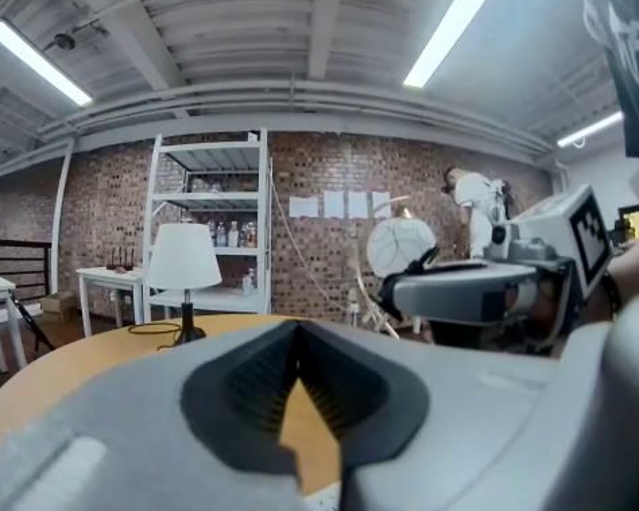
Relative to the camera, is the point at [433, 212] farther off than the point at [217, 220]? (yes/no)
yes

Identify whichever of the point at [355, 146] and the point at [263, 100] lies farther from the camera. Answer in a sentence.
Looking at the point at [355, 146] and the point at [263, 100], the one further back is the point at [355, 146].

i need the depth for the point at [316, 157]
Tell me briefly.
The point at [316, 157] is at a depth of 6.3 ft.

From where this photo was taken, how far away is the point at [444, 224]? Answer in a sentence.
The distance from the camera to the point at [444, 224] is 7.4 ft.

The point at [286, 157] — depth? Answer in a sentence.
From the lens, the point at [286, 157] is about 6.1 ft away.

Distance of the point at [433, 212] relative to the point at [316, 157]? Answer in a sentence.
Taking depth into account, the point at [316, 157] and the point at [433, 212] are 4.9 ft apart.

Measure how far the point at [355, 146] and the point at [217, 220] are from each other. Answer in a sentence.
The straight-line distance between the point at [355, 146] and the point at [217, 220] is 5.4 ft.

